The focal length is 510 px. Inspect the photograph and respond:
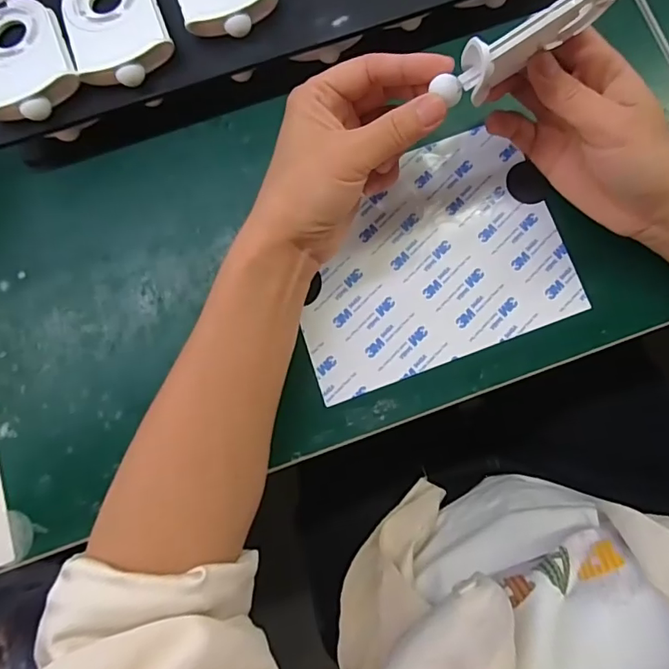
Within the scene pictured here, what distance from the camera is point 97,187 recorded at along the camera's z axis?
1.147 feet

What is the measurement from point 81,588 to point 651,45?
459 mm

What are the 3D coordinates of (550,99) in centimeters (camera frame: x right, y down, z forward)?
(11.2, -12.1, 23.3)

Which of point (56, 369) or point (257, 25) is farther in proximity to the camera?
point (56, 369)

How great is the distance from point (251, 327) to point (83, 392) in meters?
0.138

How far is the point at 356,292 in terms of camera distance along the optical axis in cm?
32.2

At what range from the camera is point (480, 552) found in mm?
408

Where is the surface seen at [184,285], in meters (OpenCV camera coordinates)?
(-0.095, -0.035, 0.340)

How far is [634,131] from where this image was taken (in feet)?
0.723

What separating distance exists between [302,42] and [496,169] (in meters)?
0.150

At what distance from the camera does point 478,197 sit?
12.29 inches

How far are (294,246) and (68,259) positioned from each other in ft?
0.576

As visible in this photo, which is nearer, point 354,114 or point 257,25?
point 354,114

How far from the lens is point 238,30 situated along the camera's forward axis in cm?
29.6

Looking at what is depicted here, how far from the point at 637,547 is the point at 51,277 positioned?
0.376m

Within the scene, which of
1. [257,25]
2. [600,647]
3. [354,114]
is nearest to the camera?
[600,647]

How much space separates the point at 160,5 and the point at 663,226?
0.332 m

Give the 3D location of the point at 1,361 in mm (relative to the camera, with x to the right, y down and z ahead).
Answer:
(-206, 11, 353)

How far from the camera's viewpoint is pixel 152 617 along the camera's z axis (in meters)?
0.258

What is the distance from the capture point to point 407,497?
48.3 centimetres

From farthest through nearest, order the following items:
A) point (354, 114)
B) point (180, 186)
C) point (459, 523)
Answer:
point (459, 523), point (180, 186), point (354, 114)

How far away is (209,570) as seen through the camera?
0.896 ft

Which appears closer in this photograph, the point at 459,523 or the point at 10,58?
the point at 10,58
